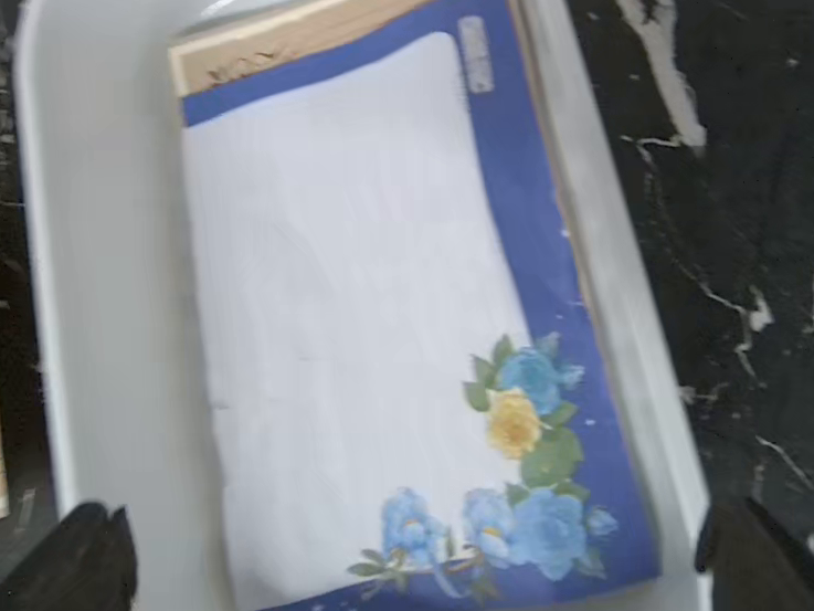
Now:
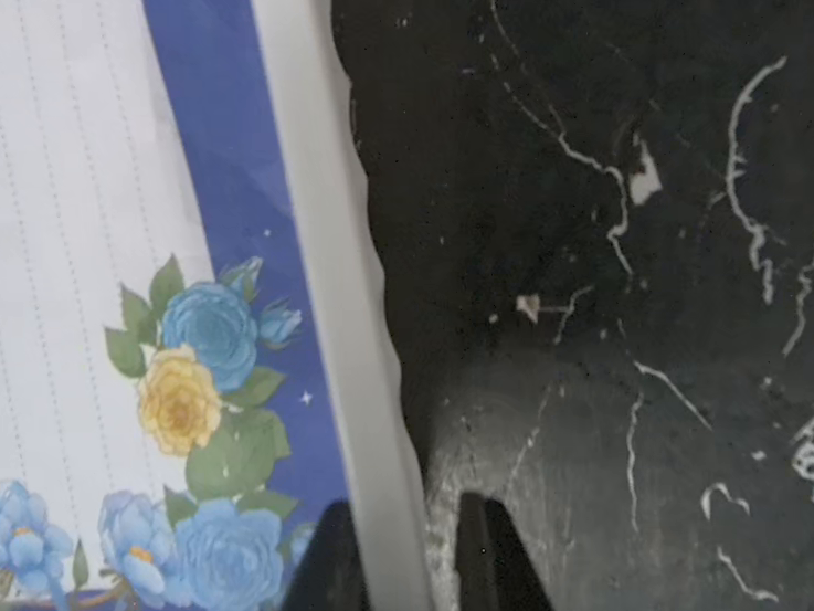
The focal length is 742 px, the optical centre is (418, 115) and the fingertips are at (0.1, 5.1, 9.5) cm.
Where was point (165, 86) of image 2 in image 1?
[497, 235]
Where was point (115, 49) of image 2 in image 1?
[466, 217]
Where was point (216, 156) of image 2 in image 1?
[527, 273]
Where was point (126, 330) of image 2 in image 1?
[476, 382]
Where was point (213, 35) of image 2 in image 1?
[525, 206]
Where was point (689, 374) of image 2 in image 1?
[796, 448]
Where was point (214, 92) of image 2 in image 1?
[525, 237]
